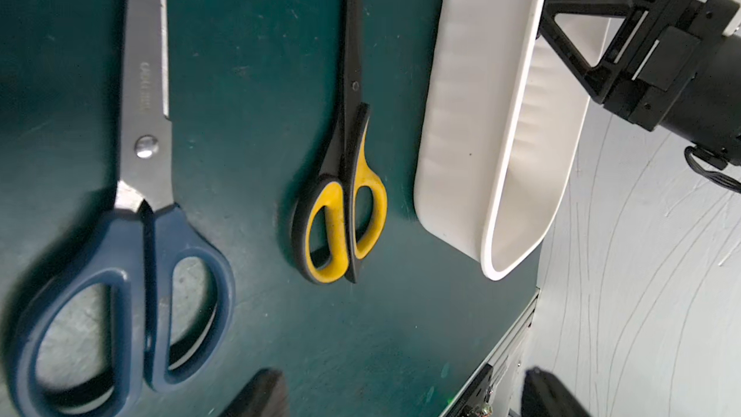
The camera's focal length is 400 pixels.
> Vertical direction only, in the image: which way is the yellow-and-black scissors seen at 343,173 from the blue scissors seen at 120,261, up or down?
up
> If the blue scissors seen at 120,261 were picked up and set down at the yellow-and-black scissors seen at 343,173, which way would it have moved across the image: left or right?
right
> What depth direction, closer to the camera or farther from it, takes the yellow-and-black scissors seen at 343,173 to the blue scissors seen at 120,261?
closer
